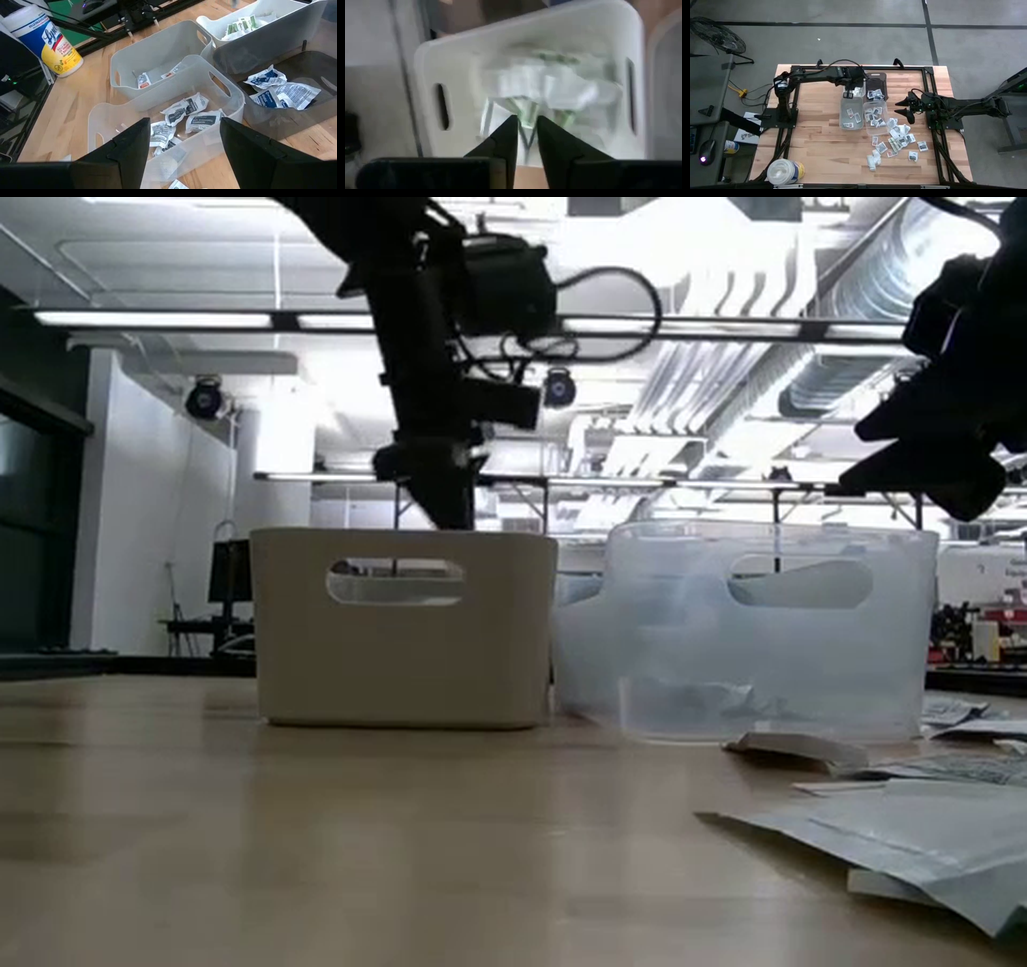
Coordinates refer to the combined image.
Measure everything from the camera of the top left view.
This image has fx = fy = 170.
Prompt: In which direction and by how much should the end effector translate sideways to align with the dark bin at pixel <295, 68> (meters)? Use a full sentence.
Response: To be in line with the dark bin at pixel <295, 68>, the fingertips should slide 0.196 metres to the right.

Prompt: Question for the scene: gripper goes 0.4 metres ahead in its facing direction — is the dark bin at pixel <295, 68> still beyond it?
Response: No.

